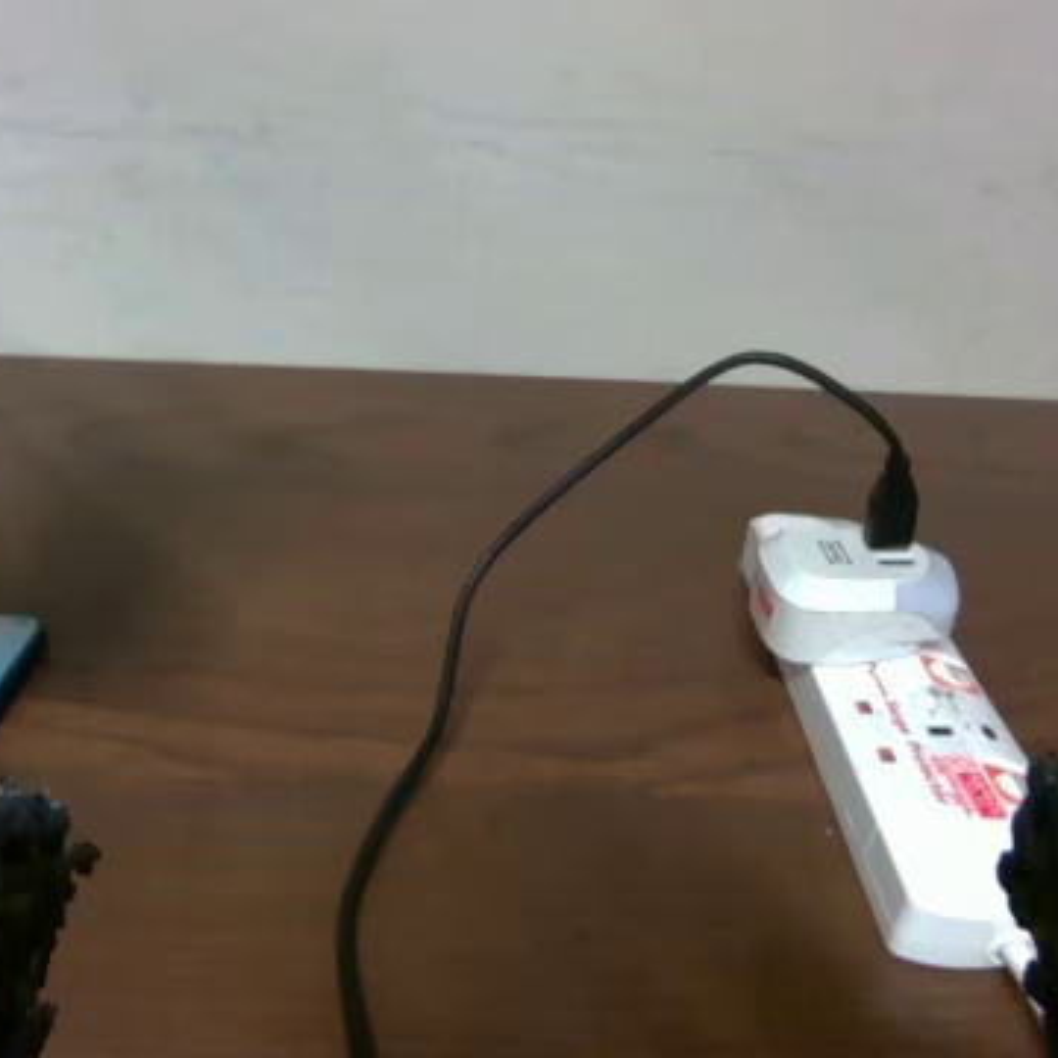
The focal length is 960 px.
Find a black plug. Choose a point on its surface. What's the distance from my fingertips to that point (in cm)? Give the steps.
Where the fingertips would meet: at (509, 875), depth ≈ 9.5 cm
Black plug: at (894, 495), depth ≈ 33.3 cm
Ahead = object depth − fingertip depth = 33.3 − 9.5 = 23.8 cm
Right of the fingertips ≈ 13.5 cm
Down from the fingertips ≈ -4.5 cm
Distance = √(ahead² + right² + down²) = √(23.8² + 13.5² + (-4.5)²) = 27.7 cm
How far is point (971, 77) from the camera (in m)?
0.517
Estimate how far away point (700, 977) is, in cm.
26.0
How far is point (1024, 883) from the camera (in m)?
0.093
